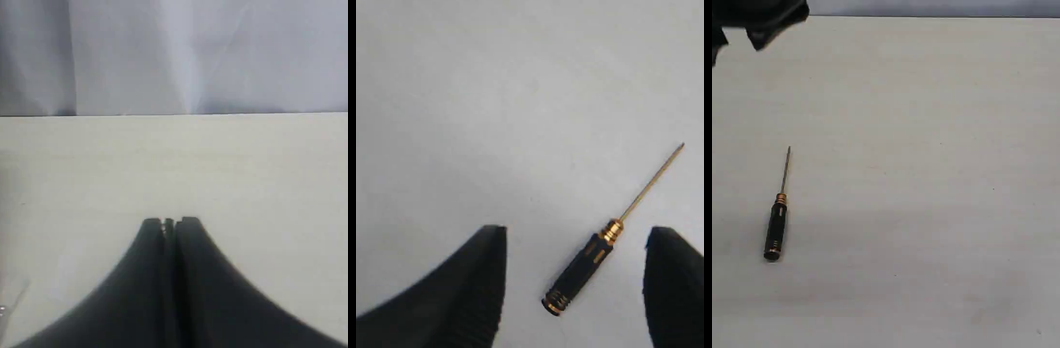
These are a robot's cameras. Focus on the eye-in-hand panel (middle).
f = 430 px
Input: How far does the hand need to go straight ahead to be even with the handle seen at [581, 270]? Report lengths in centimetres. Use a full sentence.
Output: Measured along the approach axis, the fingertips are short of the handle seen at [581, 270] by 18.0 centimetres.
